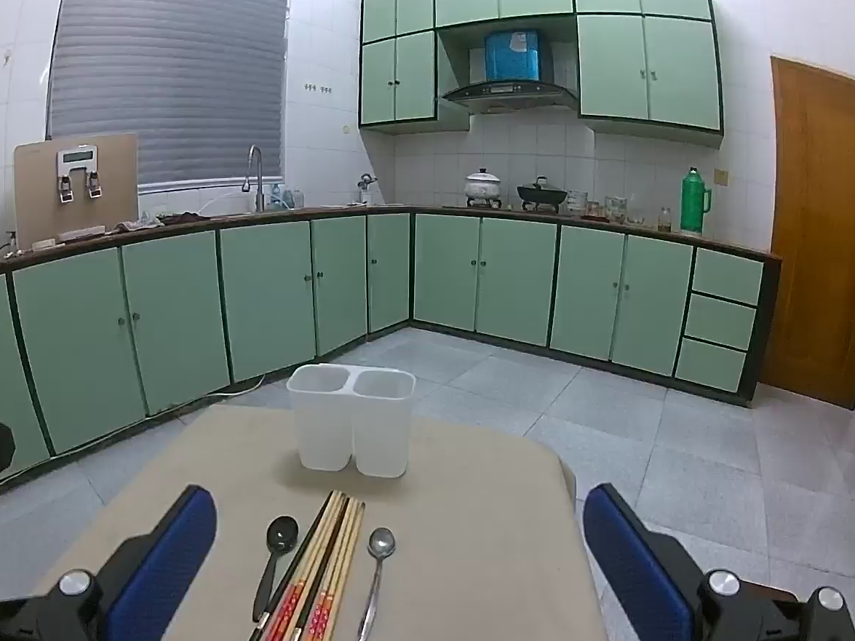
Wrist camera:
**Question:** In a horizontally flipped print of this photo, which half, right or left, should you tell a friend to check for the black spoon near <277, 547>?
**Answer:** right

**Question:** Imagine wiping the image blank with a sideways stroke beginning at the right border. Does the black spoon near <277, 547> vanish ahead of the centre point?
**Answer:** no

